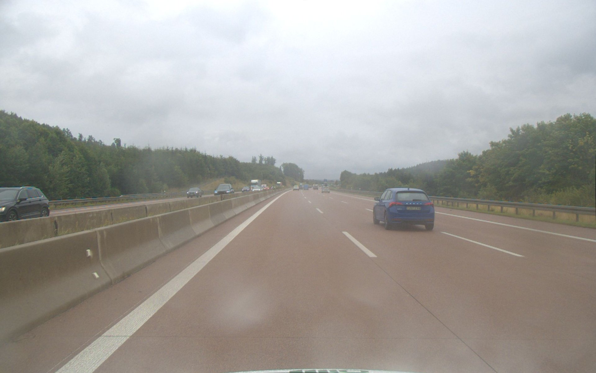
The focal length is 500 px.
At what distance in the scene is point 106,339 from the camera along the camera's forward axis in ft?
16.1

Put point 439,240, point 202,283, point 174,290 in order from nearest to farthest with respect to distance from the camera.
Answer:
point 174,290 → point 202,283 → point 439,240

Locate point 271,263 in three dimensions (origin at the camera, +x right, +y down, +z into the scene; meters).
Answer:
(-0.60, 1.49, 9.78)

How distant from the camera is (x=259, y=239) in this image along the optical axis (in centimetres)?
1401

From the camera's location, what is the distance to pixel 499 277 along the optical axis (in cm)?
870

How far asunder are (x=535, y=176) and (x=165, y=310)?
82.0m

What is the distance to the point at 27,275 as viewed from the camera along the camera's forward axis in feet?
18.0

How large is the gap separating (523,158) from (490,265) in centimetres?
7696

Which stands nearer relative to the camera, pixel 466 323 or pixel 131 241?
pixel 466 323

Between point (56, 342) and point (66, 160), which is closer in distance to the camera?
point (56, 342)

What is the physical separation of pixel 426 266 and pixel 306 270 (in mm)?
2385

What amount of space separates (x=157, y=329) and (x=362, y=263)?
212 inches

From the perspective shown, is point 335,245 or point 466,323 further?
point 335,245

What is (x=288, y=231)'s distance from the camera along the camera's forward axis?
655 inches

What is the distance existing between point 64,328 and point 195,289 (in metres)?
2.18

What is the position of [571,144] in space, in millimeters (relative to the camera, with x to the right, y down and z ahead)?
(38337, -5260, 71564)

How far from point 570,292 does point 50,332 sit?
6969 millimetres

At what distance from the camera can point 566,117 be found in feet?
262

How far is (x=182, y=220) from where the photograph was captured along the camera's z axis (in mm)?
13436

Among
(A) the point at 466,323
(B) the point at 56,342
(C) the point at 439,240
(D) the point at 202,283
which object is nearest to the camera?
(B) the point at 56,342

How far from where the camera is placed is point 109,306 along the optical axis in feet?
20.6

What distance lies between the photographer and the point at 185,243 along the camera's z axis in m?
12.7

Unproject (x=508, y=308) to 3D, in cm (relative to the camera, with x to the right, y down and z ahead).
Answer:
(263, 152, 641)
